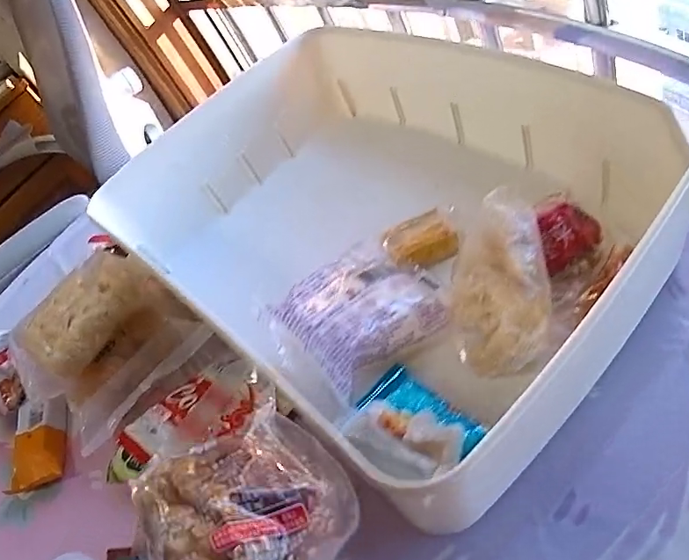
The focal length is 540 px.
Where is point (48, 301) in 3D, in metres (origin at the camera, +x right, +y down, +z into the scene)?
(-0.189, 0.007, 0.312)

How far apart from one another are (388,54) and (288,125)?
0.346 ft

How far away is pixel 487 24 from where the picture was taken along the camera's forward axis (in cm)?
44.7

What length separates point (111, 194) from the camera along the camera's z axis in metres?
0.36

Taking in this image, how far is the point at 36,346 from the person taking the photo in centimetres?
29.3

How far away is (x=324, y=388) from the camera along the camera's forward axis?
262 mm

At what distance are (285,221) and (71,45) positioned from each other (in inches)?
14.45

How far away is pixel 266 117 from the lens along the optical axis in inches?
16.70

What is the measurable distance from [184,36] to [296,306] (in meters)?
0.79

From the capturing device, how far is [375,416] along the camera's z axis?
24.1 centimetres

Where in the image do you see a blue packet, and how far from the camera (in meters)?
(420, 423), 0.232 meters

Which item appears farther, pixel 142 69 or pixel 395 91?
pixel 142 69

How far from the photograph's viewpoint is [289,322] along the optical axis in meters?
0.28

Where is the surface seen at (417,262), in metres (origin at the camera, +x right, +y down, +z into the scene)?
(0.043, -0.012, 0.320)

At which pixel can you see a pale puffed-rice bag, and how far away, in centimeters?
(504, 300), 24.0 centimeters

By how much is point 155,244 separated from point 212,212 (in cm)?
5.3

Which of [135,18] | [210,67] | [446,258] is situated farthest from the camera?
[210,67]

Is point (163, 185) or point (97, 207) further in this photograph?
point (163, 185)

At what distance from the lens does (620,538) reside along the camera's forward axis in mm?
198
